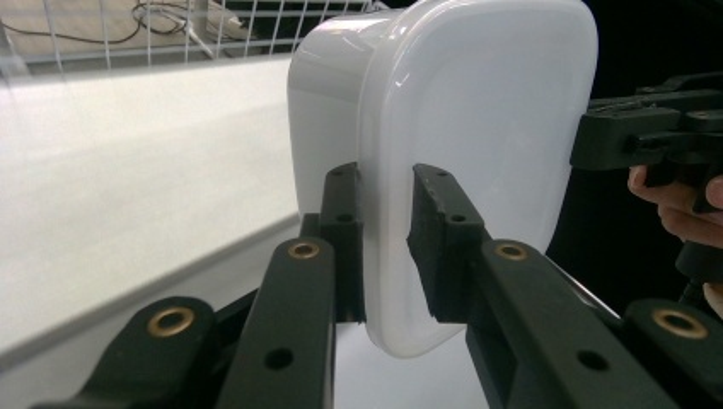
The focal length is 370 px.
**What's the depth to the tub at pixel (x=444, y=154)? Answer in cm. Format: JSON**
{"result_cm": 13.4}

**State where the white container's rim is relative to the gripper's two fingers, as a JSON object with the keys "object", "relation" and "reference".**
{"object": "white container's rim", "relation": "between", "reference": "gripper's two fingers"}

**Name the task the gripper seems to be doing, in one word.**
Grasping

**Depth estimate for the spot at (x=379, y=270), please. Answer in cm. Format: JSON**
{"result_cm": 11.5}

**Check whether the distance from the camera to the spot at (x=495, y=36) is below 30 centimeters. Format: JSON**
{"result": true}

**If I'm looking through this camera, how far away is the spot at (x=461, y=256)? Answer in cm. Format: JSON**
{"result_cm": 7.8}

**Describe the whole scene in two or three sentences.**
A black gripper with brass-coloured fittings has its two fingers on either side of the rim of a glossy white container with rounded corners. A pale flat surface lies to the left, with a white wire grid and some cables behind it. On the right, a person's hand is partly visible by another black device against a dark background.

